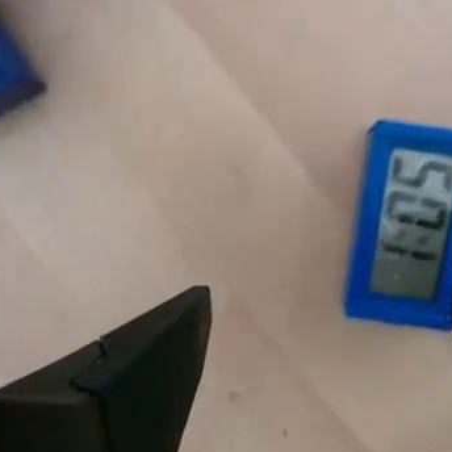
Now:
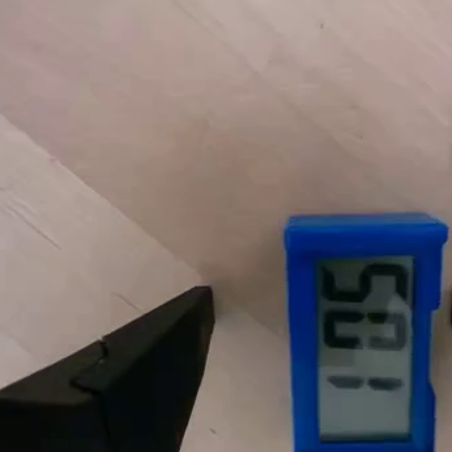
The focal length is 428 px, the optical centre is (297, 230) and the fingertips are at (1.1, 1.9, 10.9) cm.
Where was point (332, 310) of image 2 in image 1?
[395, 191]
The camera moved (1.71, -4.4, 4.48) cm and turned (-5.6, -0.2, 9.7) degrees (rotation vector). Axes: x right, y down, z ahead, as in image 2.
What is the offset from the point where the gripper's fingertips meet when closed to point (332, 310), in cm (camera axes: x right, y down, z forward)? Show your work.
Match in image 1: (395, 191)
Lens distortion: small
With the camera's turn undone = (395, 191) rotated by (5.6, 0.2, -9.7) degrees = (386, 132)
Shift in y = 132 - 310 = -178 px
Pixels from centre = 132 - 230 = -98 px
Depth = (focal length · move down - pixels from centre · move ahead) / shift = (428 · (-4.4) - (-98) · 4.48) / (-178) = (-1883.2 - (-439.04)) / (-178) = -1444.16 / (-178) = 8.1 cm
Right of the camera = (x - centre x) · depth / focal length = (332 - 297) · 8.1 / 428 = 0.7 cm
Down from the camera = (y - centre y) · depth / focal length = (310 - 230) · 8.1 / 428 = 1.5 cm
Offset = (right, down, depth) - fingertips = (0.7, 1.5, 8.1) - (1.1, 1.9, 10.9) = (-0.4, -0.4, -2.8) cm
Between the fingers? maybe
